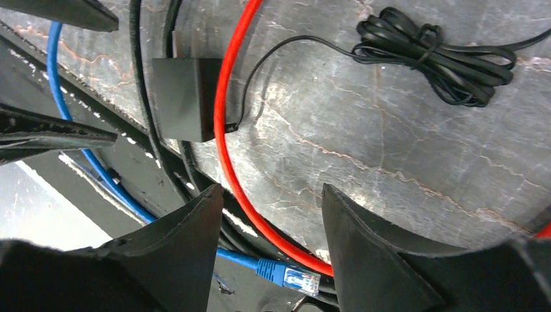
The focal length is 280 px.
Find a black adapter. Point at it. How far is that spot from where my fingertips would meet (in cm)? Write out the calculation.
Where the fingertips would meet: at (271, 189), depth ≈ 14.9 cm
Black adapter: at (184, 76), depth ≈ 15.9 cm
Forward = object depth - fingertip depth = 15.9 - 14.9 = 1.0 cm
Right of the fingertips ≈ -4.9 cm
Down from the fingertips ≈ -6.3 cm
Straight-line distance = sqrt(forward^2 + right^2 + down^2) = sqrt(1.0^2 + (-4.9)^2 + (-6.3)^2) = 8.0 cm
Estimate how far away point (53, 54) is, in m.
0.201
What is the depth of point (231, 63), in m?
0.155
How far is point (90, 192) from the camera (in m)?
0.264
